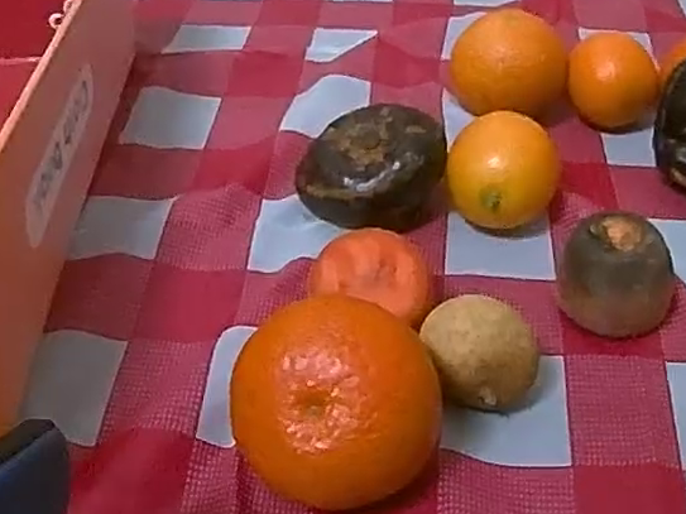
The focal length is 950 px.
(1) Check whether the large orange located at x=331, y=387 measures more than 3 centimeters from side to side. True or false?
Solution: true
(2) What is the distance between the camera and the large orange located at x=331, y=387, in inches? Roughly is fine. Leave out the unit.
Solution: 7
